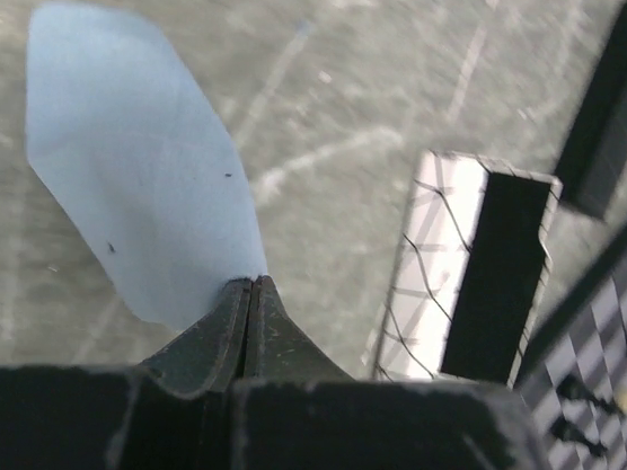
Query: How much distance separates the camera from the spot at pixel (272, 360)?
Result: Around 8 centimeters
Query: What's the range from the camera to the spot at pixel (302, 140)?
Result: Around 25 centimeters
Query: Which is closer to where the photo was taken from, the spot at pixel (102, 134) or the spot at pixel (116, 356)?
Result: The spot at pixel (102, 134)
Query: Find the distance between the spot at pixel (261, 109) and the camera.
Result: Around 23 centimeters
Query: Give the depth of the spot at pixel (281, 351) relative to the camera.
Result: Around 9 centimeters
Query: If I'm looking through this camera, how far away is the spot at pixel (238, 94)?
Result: Around 22 centimeters
